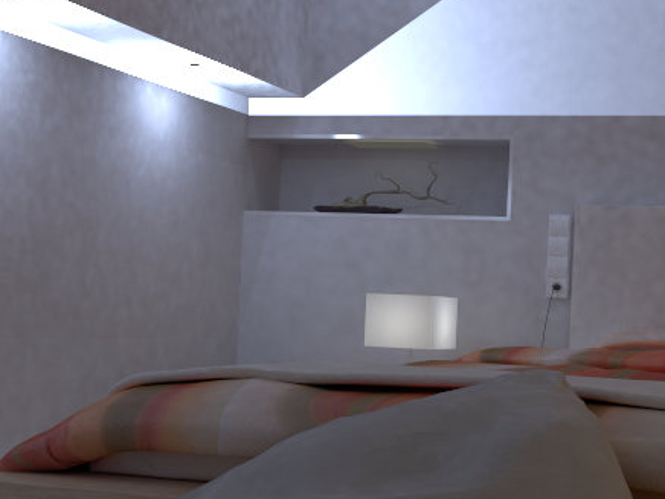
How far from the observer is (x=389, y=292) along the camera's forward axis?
4.86m

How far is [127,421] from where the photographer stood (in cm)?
186

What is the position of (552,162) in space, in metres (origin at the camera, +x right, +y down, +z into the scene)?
(0.76, -0.30, 4.66)

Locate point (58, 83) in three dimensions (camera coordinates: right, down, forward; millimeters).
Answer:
(-776, -473, 4011)

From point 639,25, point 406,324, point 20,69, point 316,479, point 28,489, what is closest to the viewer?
point 316,479

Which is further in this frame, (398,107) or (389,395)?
(398,107)

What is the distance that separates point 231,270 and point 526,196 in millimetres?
1127

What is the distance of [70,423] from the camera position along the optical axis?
189 cm

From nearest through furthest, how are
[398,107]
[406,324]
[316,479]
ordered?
[316,479]
[406,324]
[398,107]

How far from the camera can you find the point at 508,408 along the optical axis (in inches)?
60.2

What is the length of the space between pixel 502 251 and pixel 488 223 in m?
0.11

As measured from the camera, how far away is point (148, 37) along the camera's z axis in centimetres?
408

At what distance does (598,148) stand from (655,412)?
2.99m

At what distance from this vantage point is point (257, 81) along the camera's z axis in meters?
4.74

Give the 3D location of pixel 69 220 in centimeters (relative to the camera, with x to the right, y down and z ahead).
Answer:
(-76, -8, 407)

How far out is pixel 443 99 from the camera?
15.8ft

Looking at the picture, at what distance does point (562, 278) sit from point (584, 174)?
0.37 m

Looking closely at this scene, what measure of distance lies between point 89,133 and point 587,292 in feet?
5.50

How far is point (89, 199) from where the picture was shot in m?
4.17

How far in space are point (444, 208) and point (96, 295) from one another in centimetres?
148

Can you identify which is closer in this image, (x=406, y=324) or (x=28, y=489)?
(x=28, y=489)

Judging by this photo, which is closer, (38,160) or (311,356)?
(38,160)

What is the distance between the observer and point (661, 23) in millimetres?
4536
